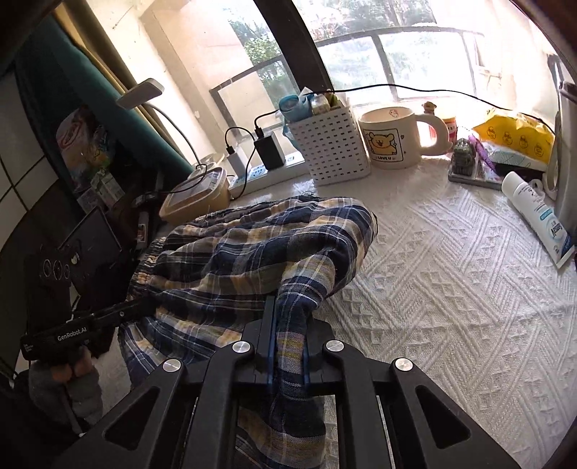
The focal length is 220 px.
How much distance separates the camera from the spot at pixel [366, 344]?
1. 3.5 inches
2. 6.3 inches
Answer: 2
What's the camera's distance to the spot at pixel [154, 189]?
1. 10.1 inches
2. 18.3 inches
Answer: 2
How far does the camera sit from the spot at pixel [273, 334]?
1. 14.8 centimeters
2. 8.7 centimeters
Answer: 2
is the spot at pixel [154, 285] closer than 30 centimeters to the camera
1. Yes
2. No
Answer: 1
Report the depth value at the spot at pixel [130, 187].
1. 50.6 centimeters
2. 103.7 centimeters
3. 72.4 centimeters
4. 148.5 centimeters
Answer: 1
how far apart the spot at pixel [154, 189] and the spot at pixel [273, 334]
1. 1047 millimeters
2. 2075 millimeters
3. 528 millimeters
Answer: 3
